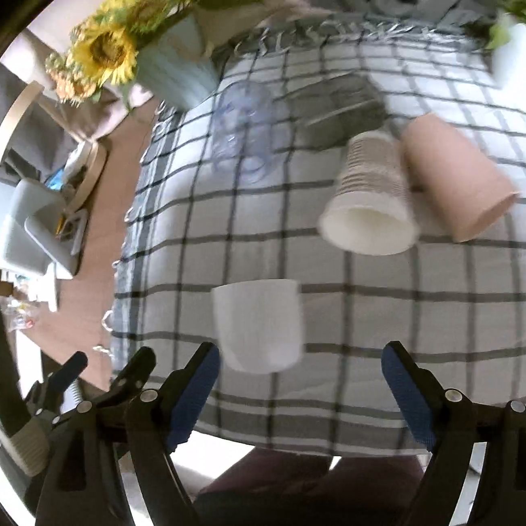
Would a gripper entering from the right border of the photo reach the plaid cloth seen at (509, 313) sooner than one entering from the left border?
=> yes
If you stood in front of the camera facing into its lens, which hand would be on the side of the plaid cloth seen at (509, 313): left or right?
=> left
